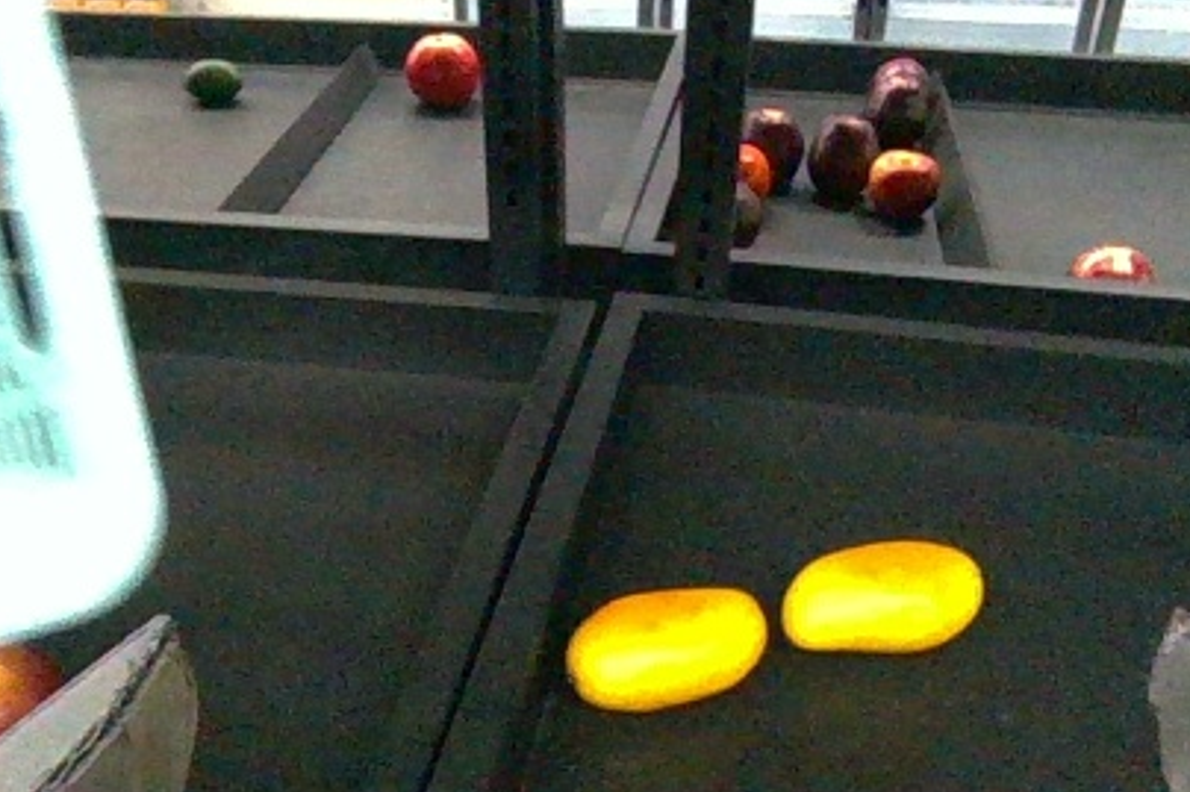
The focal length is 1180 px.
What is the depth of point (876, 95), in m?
1.382
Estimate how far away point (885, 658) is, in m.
0.687
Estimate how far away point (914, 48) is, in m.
1.515
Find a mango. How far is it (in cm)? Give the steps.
Pixel: (661, 649)
Edges: (566, 667), (765, 627)
Size in the image = sqrt((765 - 566)^2 + (667 - 627)^2) = 203 px
Actual size: about 11.6 cm
Depth = focal length * actual size / size in the image = 1180 * 11.6 / 203 = 67.4 cm
